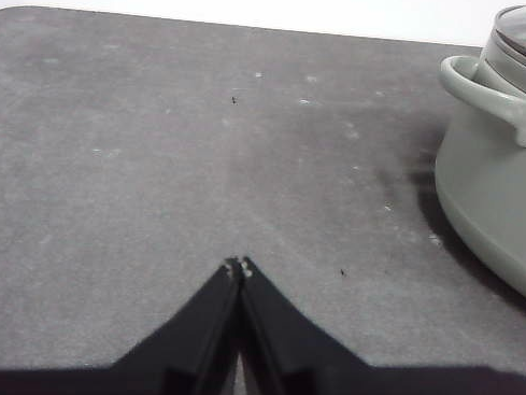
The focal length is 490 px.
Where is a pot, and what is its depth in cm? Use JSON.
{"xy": [506, 153], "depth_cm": 27.4}
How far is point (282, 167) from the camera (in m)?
0.411
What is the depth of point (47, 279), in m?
0.279
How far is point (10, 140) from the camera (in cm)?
40.3
